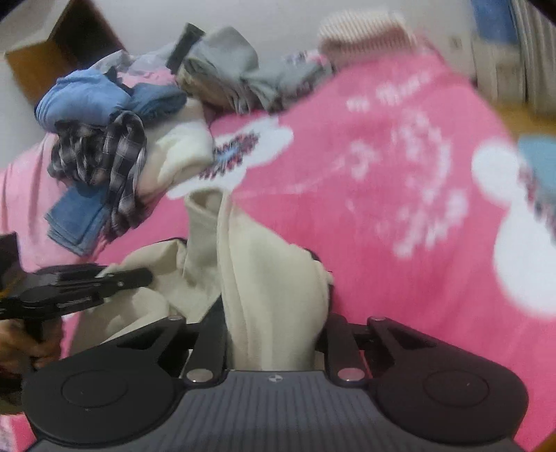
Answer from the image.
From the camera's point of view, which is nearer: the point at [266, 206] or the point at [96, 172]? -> The point at [266, 206]
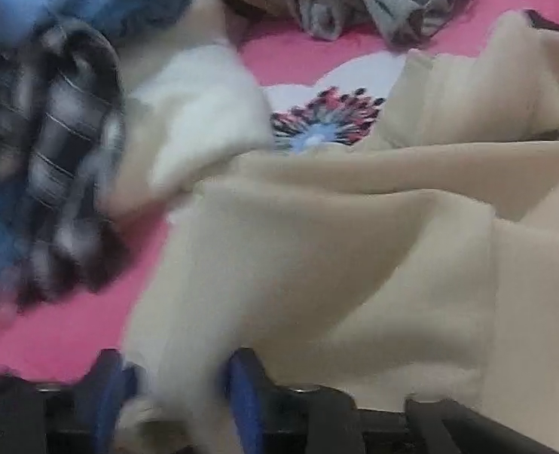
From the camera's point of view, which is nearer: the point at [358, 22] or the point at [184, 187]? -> The point at [184, 187]
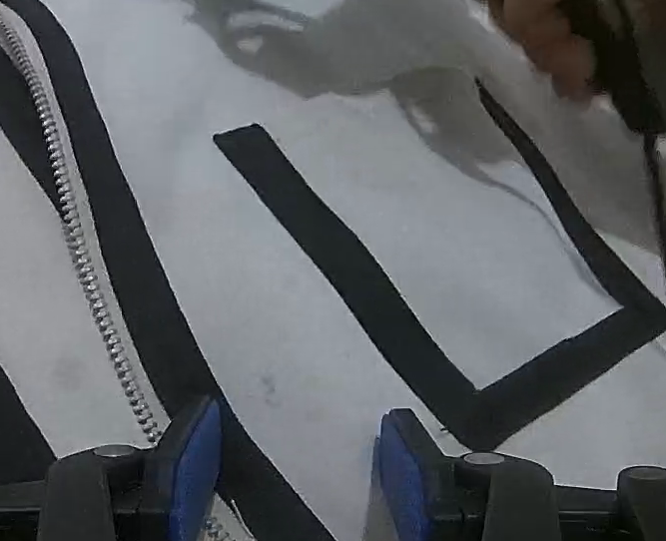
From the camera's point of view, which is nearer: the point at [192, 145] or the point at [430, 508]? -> The point at [430, 508]
